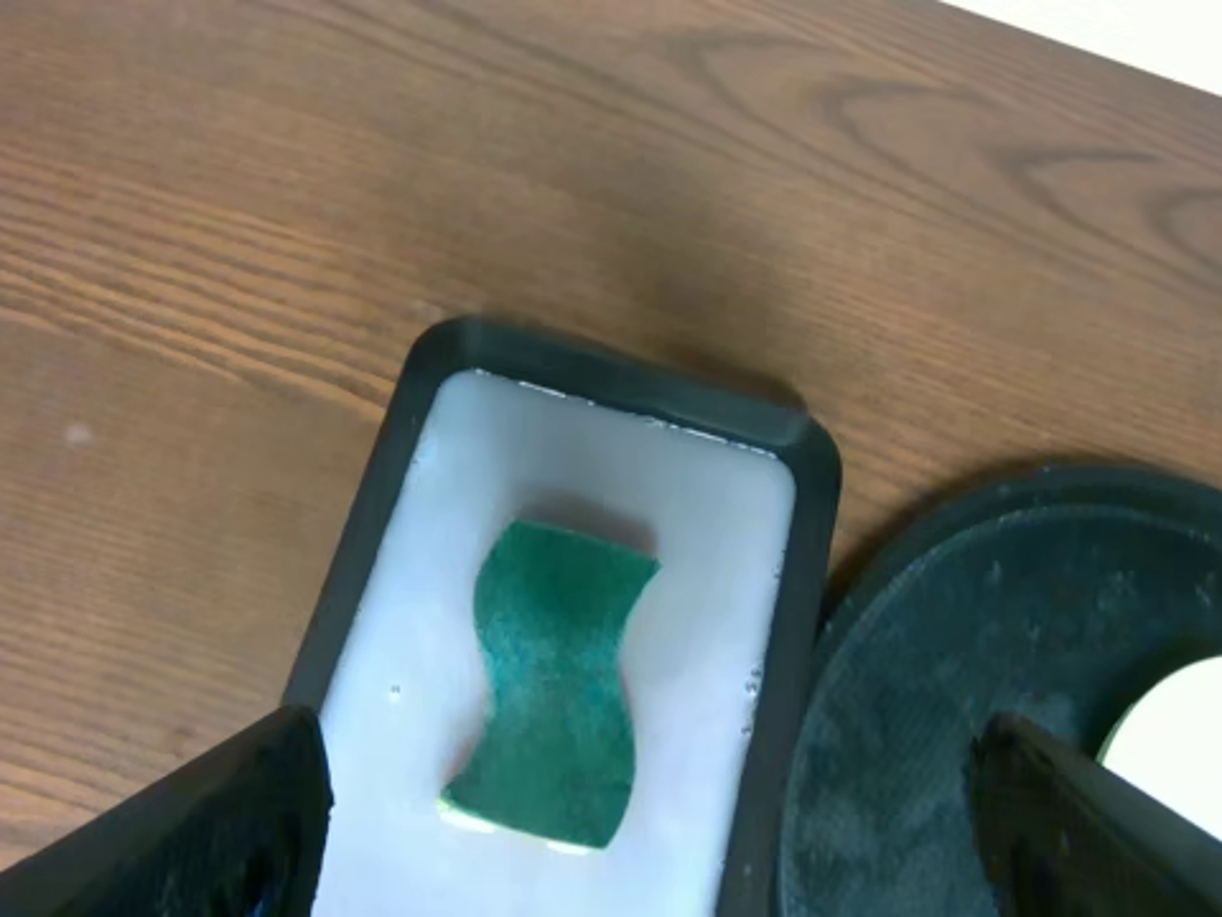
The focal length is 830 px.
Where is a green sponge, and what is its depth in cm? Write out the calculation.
Pixel: (546, 780)
Endpoints: (531, 834), (577, 534)
Apparent span = sqrt((577 - 531)^2 + (834 - 534)^2) = 304 px
Physical span ≈ 11.4 cm
Distance from the camera = focal length * physical span / apparent span = 830 * 11.4 / 304 = 31.1 cm
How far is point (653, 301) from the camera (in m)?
0.41
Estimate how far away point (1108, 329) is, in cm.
44.2
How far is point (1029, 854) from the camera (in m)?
0.08
